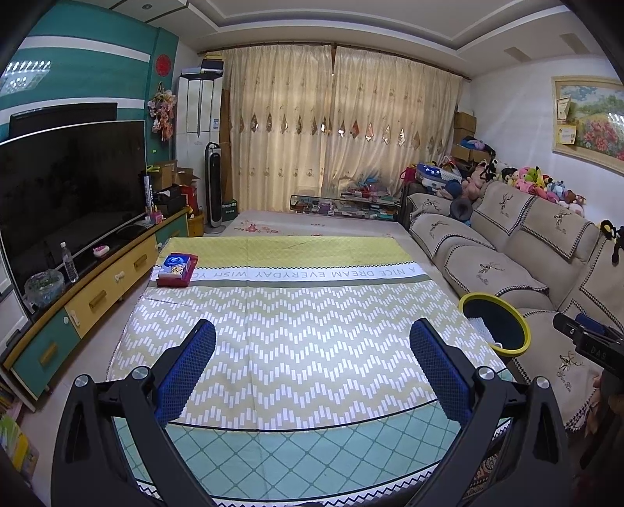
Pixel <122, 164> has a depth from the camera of 134.1 cm.
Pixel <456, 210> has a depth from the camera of 198.0 cm.
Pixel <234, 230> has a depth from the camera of 209.1 cm.
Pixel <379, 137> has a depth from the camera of 259.4 cm.
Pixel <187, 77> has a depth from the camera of 176.7 cm.
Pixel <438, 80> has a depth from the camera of 208.3 cm.
